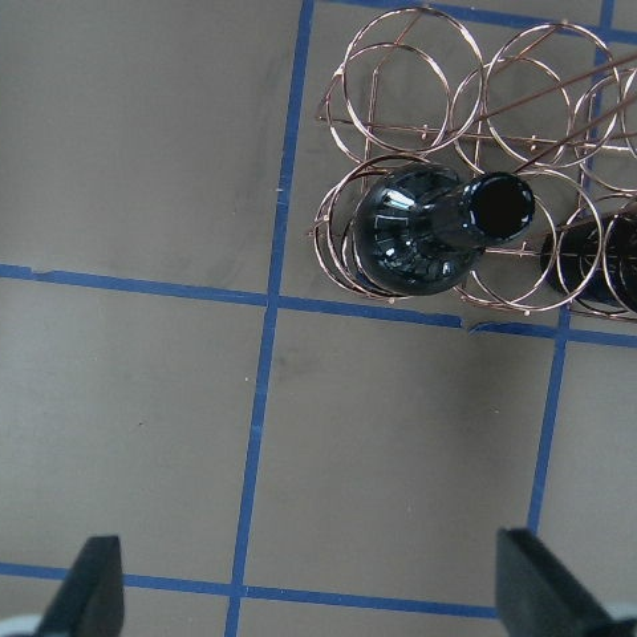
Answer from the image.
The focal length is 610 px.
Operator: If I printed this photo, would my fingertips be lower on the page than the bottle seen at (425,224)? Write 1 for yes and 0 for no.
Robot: 1
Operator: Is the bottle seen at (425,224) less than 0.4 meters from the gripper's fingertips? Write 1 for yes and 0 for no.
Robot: 1
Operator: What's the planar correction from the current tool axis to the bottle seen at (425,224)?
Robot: right: 0.066 meters, up: 0.090 meters
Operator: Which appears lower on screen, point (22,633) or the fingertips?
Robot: point (22,633)
